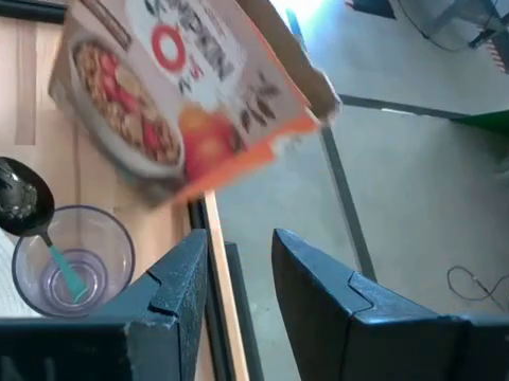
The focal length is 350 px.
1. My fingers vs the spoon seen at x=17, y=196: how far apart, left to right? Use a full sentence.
The arm's lateral step to align the jaws with the spoon seen at x=17, y=196 is 145mm to the left.
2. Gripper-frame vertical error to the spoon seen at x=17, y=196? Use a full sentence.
The up/down move of the end effector in its own frame that lines it up with the spoon seen at x=17, y=196 is 29mm down.
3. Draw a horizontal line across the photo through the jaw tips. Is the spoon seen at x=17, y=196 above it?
Yes.
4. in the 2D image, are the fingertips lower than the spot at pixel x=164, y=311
No.
